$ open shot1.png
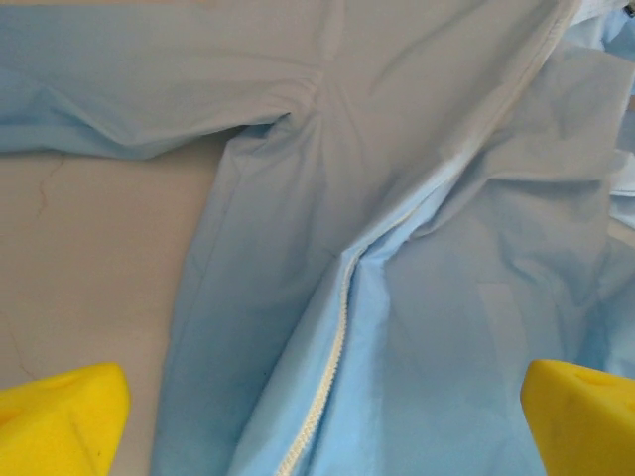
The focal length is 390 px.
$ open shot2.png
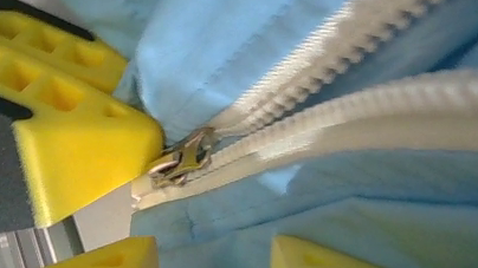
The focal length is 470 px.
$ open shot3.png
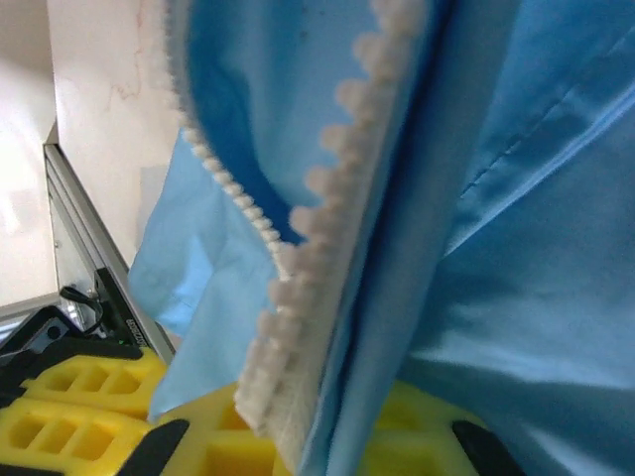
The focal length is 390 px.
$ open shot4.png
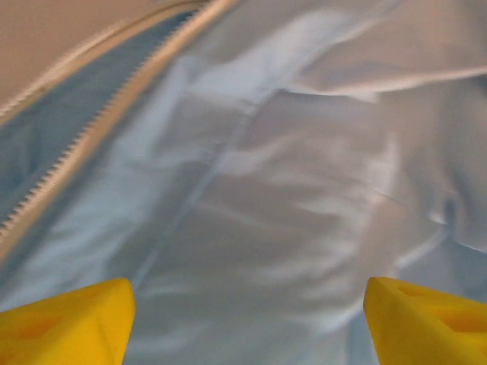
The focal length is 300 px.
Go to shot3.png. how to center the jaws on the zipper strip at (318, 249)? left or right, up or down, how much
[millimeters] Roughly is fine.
left 1, then up 48
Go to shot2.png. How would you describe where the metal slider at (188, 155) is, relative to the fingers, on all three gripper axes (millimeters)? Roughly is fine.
left 7, then up 3, then forward 32
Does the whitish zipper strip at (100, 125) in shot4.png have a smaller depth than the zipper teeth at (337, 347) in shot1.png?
yes
